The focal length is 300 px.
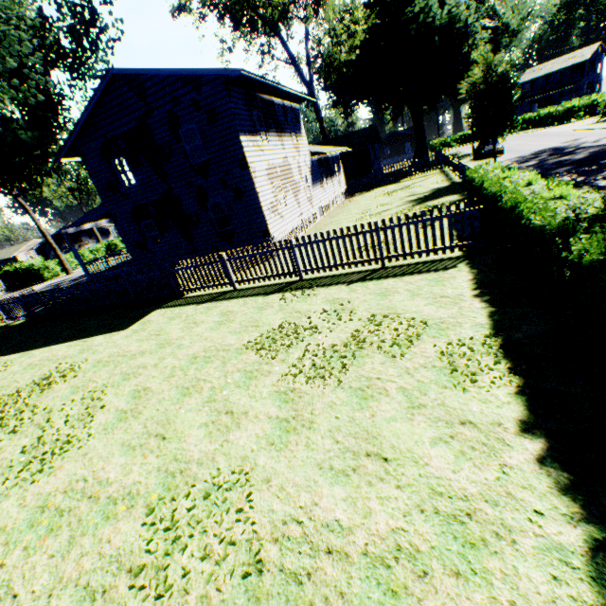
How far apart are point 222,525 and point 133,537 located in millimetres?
1271

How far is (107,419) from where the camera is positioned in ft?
21.9

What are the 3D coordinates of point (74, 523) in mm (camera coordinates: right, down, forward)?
(-3361, 3235, 4453)

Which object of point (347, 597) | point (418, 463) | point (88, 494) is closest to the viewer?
point (347, 597)

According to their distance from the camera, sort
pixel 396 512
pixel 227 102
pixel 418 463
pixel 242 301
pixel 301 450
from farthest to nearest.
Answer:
pixel 227 102
pixel 242 301
pixel 301 450
pixel 418 463
pixel 396 512

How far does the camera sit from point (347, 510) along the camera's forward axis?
11.7ft

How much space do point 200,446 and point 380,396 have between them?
317 centimetres

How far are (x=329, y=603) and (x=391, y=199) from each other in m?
24.4

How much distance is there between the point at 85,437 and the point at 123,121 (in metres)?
15.9

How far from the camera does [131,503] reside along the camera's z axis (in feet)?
14.8

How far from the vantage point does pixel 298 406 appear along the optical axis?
539cm

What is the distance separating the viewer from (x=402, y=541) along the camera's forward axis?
3145 millimetres

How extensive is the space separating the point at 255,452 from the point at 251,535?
1.21 m

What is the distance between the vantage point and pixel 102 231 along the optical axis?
181 ft

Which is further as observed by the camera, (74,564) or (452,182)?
(452,182)

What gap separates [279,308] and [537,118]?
61775mm

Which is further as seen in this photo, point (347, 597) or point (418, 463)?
point (418, 463)

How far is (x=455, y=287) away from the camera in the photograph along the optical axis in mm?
7805

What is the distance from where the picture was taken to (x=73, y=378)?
920 centimetres

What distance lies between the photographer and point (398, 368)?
5578 mm

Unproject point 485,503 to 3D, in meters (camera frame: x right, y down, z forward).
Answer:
(1.96, 2.15, 3.25)

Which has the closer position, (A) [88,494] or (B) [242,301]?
(A) [88,494]

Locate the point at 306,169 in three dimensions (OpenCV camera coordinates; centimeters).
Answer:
(24, -958, 2183)
